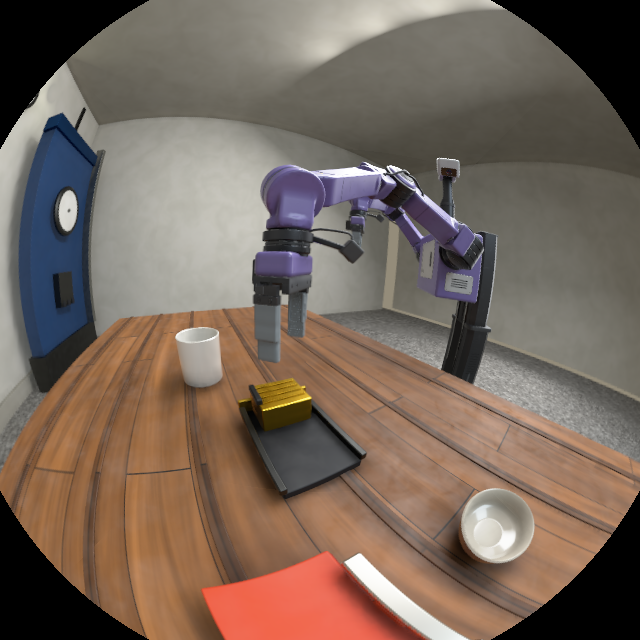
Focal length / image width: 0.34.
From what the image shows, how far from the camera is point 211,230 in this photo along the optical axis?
2859mm

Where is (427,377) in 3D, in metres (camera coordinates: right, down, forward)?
(0.239, 0.128, 0.434)

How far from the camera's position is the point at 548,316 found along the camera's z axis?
2.26 metres

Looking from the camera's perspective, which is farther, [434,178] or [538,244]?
[434,178]

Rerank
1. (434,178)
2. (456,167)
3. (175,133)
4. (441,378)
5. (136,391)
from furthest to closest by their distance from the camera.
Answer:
(434,178)
(175,133)
(456,167)
(441,378)
(136,391)

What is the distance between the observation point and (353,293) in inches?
182.02

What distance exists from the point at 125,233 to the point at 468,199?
611.8 centimetres

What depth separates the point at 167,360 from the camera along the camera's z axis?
42.6 cm

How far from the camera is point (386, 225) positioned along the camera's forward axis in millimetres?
4661

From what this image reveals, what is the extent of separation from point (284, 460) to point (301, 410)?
7.5 cm

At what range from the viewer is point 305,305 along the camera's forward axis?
1.152ft

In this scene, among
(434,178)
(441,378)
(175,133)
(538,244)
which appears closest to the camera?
(441,378)

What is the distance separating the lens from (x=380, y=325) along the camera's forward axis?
148.80 inches

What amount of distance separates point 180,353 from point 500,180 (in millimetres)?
5106

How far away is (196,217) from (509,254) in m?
5.32

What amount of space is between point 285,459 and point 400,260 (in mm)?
5551

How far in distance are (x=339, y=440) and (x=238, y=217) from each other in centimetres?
353.8

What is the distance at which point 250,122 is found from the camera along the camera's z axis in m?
2.52

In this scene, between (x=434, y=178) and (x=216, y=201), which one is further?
(x=434, y=178)

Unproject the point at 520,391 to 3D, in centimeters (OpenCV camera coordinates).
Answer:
(213.1, 76.0, 153.7)

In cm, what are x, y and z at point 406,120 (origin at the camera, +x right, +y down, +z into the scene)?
(136.6, -315.2, 223.0)

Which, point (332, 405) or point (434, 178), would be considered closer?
point (332, 405)

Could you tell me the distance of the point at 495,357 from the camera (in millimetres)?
2434
